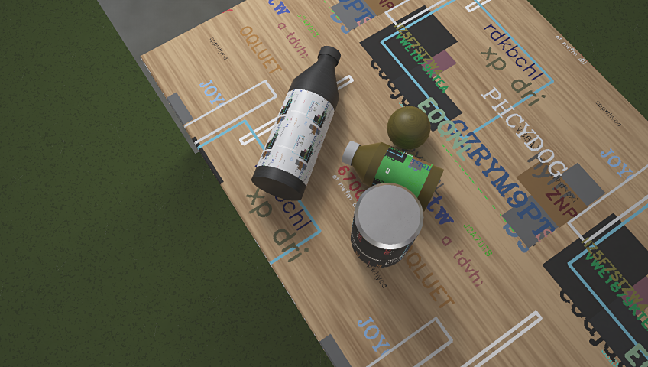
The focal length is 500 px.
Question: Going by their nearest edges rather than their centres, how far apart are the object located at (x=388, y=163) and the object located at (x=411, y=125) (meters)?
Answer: 0.01

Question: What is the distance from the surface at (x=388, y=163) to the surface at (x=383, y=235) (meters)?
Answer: 0.12

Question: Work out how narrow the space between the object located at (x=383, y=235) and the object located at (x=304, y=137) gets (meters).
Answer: 0.07

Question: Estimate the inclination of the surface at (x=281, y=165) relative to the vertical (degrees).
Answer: 86

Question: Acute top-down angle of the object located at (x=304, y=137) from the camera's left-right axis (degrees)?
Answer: 71

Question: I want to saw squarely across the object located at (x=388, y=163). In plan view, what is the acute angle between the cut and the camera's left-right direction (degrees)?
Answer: 61

